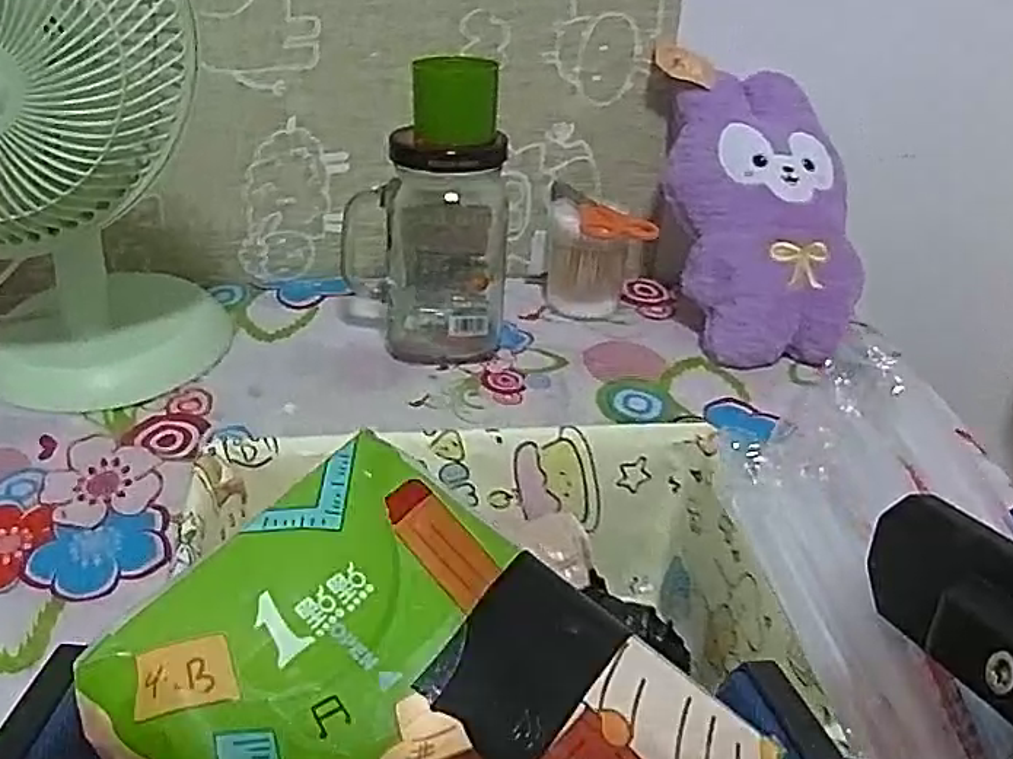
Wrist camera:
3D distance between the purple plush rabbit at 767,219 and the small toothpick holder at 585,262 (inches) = 5.1
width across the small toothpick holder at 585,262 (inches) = 2.6
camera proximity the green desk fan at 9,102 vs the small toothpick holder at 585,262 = green desk fan
